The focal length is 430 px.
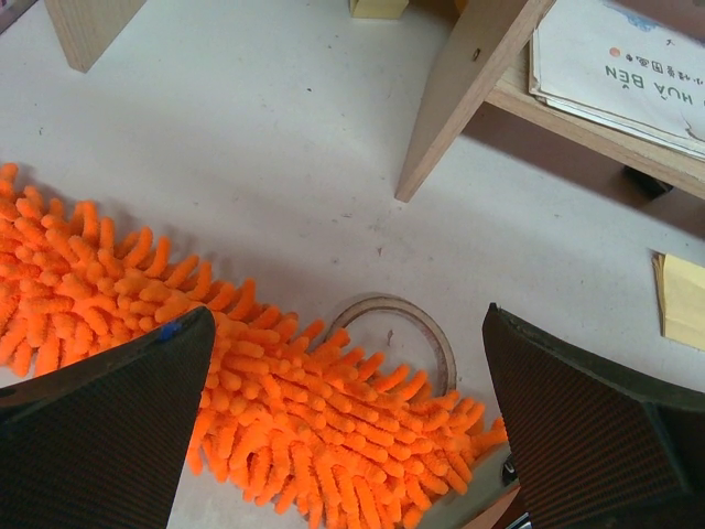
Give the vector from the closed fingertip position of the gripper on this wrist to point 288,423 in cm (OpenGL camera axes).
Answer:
(-3.1, -6.3, -7.0)

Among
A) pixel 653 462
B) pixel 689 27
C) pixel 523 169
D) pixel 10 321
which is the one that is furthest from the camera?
pixel 523 169

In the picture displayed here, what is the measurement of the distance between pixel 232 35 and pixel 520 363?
0.355 meters

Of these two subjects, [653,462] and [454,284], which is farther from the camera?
[454,284]

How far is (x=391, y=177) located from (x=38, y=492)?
305 millimetres

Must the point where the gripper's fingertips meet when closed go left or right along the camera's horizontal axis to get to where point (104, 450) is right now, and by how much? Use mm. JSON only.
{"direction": "left", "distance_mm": 47}

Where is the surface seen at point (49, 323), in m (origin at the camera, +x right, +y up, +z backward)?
(-0.148, -0.029, -0.208)

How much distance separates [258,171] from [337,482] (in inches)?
8.27

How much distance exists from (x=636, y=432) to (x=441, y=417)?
0.173 metres

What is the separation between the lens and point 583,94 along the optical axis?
229 millimetres

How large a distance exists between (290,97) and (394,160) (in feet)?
0.323

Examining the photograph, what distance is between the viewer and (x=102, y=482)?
8.4cm

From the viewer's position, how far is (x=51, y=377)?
3.39 inches

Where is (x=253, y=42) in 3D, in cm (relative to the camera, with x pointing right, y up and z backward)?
(-8.3, 18.6, -36.0)

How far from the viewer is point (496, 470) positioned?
0.224m

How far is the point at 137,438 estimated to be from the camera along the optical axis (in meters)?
0.096

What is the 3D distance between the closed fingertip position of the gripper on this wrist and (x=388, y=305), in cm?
15.1

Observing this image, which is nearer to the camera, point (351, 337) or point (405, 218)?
point (351, 337)

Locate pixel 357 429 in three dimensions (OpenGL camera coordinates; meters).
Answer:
(0.002, -0.085, -0.222)

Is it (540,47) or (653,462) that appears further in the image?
(540,47)

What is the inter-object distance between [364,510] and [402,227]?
0.191 meters

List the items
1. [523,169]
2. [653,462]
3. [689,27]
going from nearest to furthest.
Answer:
[653,462]
[689,27]
[523,169]

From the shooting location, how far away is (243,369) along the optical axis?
0.221 meters

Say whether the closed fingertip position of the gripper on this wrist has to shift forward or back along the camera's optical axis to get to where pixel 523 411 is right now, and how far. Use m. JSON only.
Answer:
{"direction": "back", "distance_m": 0.036}

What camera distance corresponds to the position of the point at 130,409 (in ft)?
0.307

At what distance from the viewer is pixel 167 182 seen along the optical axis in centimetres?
29.1

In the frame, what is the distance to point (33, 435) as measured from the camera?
0.216 feet
